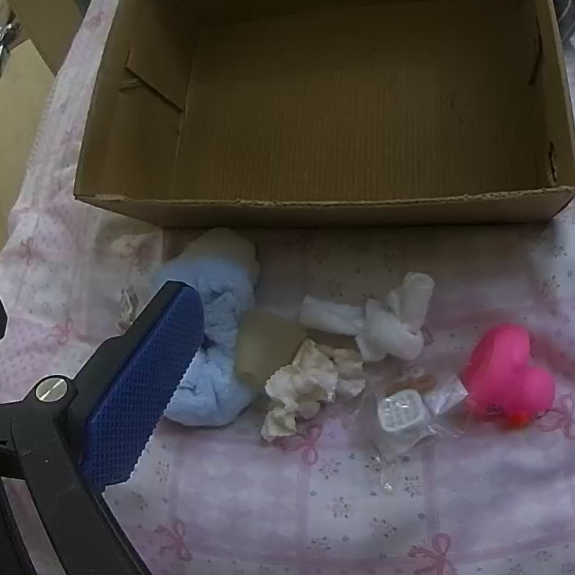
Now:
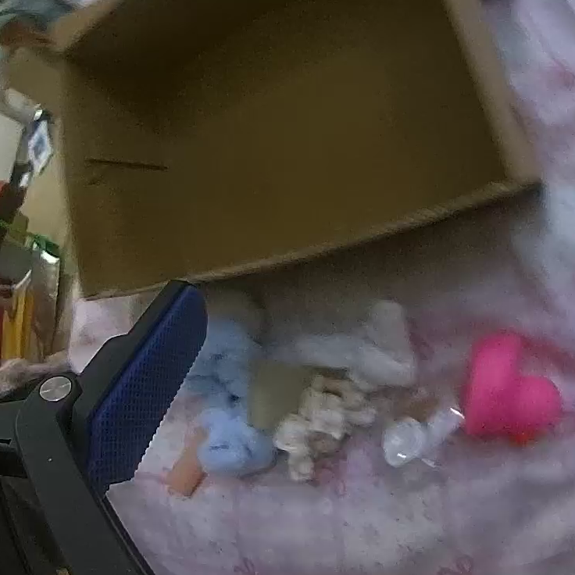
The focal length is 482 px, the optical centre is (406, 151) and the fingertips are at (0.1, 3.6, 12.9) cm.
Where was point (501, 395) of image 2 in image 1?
[519, 371]
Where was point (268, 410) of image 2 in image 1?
[260, 358]
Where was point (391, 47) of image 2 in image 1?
[447, 75]
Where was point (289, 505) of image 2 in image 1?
[247, 466]
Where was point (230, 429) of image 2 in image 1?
[203, 372]
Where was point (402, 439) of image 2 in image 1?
[405, 406]
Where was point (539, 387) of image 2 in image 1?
[542, 376]
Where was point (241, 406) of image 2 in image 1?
[218, 352]
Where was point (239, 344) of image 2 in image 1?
[241, 285]
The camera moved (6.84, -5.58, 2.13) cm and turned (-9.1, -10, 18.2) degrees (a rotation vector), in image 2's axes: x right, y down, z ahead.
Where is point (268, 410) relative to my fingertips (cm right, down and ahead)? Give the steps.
Same point in image 1: (260, 358)
Lens distortion: too large to triangulate
Depth ≈ 22.1 cm
Right of the camera ≈ -7.3 cm
Down from the camera ≈ 13.7 cm
Offset = (right, down, depth) - fingertips = (-7.3, 13.7, 22.1) - (0.1, 3.6, 12.9) = (-7.4, 10.1, 9.2) cm
Between the fingers? no
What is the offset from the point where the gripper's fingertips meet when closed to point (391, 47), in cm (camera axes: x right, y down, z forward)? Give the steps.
Same point in image 1: (447, 75)
Lens distortion: small
With the camera's turn undone = (447, 75) rotated by (9.1, 10, -18.2) degrees = (495, -32)
Disparity in x = 495 - 391 = 104 px
Pixels from centre = 495 - 406 = 89 px
Depth = (focal length * move right - pixels from centre * move ahead) / disparity = (482 * 6.84 - 89 * 2.13) / 104 = (3296.88 - 189.57) / 104 = 3107.31 / 104 = 29.9 cm
Right of the camera ≈ -0.9 cm
Down from the camera ≈ -6.6 cm
Offset = (right, down, depth) - fingertips = (-0.9, -6.6, 29.9) - (0.1, 3.6, 12.9) = (-1.0, -10.2, 17.0) cm
Between the fingers? no
